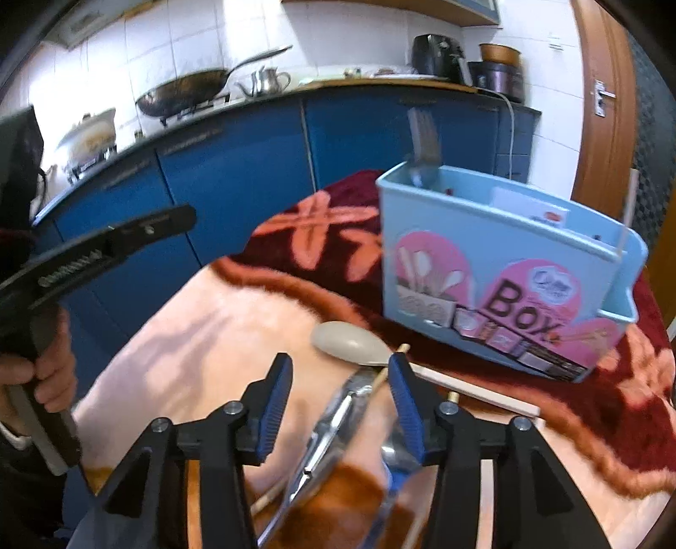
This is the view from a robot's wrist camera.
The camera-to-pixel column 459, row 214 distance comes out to 11.4 centimetres.
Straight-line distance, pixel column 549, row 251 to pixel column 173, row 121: 96.0 centimetres.
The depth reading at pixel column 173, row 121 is 57.1 centimetres.
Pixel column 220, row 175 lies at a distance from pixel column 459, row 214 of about 61.4 centimetres.
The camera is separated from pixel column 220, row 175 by 54.8 centimetres.
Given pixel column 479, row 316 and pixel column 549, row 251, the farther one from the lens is pixel column 479, row 316.
